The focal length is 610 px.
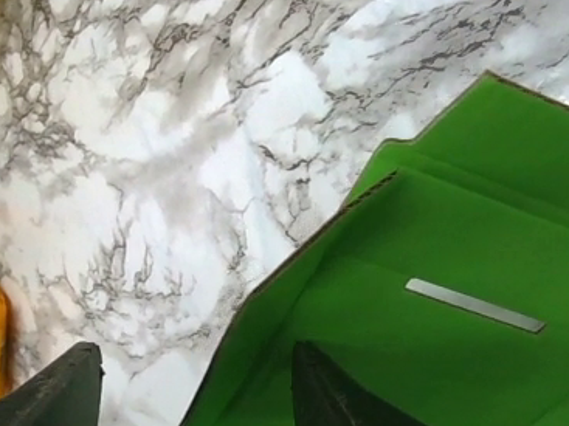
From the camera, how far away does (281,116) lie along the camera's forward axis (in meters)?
0.23

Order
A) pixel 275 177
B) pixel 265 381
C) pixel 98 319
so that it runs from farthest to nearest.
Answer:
pixel 98 319
pixel 275 177
pixel 265 381

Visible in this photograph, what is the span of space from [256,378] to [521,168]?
8.6cm

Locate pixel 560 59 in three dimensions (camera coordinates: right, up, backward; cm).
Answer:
(6.8, 3.7, -16.2)

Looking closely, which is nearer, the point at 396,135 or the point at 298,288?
the point at 298,288

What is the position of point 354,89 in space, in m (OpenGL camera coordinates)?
(0.022, 0.040, -0.209)

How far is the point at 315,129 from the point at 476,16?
0.07 m

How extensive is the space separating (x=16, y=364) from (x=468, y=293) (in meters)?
0.48

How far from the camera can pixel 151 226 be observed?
0.31m

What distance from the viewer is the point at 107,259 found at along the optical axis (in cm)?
35.5

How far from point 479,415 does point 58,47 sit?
31.4 cm

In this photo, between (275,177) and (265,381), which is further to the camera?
(275,177)

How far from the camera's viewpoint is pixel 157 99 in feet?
0.96

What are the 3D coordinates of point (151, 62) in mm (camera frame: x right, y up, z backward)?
(-64, 71, -293)

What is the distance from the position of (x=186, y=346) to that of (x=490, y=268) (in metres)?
0.20

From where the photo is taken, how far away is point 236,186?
0.850 feet

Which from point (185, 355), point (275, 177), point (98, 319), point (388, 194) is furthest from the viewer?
point (98, 319)

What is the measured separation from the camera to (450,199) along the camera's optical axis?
0.14 metres

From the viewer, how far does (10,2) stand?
40.5cm

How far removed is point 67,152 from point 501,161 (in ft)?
1.00

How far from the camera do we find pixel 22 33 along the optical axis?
0.40 m

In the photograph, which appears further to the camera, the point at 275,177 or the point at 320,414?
the point at 275,177

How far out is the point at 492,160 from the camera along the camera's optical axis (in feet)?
0.43
